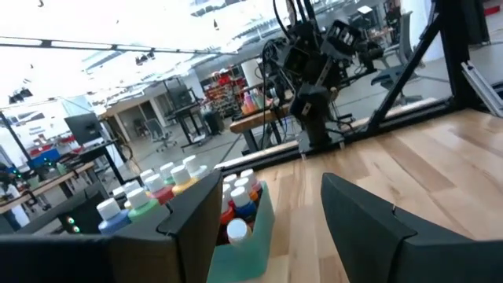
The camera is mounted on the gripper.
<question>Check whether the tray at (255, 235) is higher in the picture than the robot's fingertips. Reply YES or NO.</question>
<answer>NO.</answer>
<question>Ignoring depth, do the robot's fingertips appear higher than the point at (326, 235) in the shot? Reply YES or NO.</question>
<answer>YES.</answer>
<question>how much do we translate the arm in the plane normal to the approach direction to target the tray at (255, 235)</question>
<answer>Left 0.3 inches, down 7.3 inches.</answer>
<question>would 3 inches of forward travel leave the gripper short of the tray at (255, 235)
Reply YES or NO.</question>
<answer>YES.</answer>
